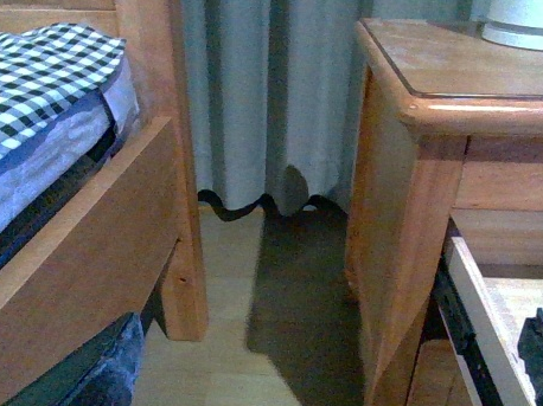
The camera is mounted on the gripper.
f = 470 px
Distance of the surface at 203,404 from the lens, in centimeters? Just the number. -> 67.2
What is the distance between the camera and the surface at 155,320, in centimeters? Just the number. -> 83.6
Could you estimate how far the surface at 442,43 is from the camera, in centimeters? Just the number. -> 53.1
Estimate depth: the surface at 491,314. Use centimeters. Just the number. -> 30.0
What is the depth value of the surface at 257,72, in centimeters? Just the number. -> 97.9
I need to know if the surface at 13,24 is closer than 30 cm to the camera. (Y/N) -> N
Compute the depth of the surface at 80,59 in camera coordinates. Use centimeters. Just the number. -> 46.1
